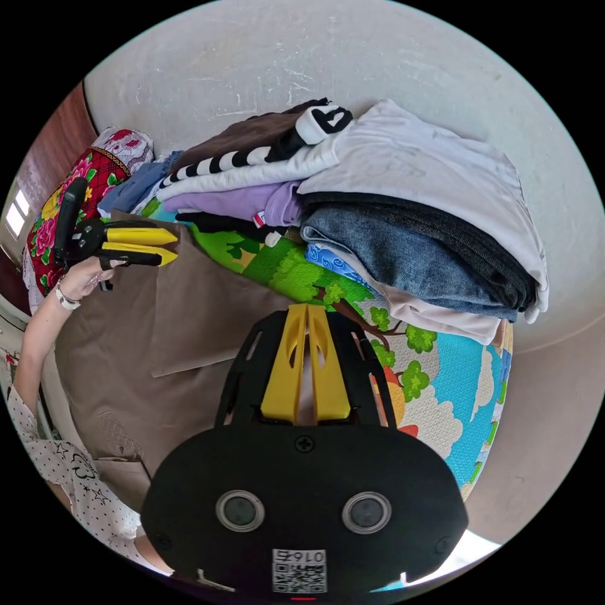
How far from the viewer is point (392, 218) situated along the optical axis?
0.17 metres

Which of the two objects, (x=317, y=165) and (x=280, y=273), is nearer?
(x=317, y=165)

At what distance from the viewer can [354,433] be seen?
0.153 ft

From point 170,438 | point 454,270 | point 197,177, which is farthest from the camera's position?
point 197,177

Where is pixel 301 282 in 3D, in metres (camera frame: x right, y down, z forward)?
(-0.004, -0.044, 0.304)

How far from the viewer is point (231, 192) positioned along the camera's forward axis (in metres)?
0.27

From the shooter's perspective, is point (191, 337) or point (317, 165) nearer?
point (317, 165)

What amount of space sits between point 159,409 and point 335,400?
0.34m

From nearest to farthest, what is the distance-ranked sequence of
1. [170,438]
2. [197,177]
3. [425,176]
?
[425,176] < [170,438] < [197,177]

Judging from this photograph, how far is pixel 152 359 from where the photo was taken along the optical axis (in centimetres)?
24.6

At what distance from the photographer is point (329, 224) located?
0.642 feet

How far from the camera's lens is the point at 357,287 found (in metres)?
0.31

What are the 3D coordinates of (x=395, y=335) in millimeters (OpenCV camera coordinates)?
(152, 46, 270)

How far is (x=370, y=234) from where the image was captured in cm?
18.3

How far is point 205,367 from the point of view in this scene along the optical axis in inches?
9.57

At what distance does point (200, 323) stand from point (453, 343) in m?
0.45

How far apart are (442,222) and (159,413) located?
478 mm

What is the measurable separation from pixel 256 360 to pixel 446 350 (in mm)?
336

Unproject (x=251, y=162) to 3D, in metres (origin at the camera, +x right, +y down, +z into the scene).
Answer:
(-0.078, -0.217, 0.206)

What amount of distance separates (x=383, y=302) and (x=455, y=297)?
0.469 ft

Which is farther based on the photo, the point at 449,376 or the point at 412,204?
the point at 449,376

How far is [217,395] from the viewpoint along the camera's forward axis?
229mm

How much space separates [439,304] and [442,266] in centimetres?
4.6
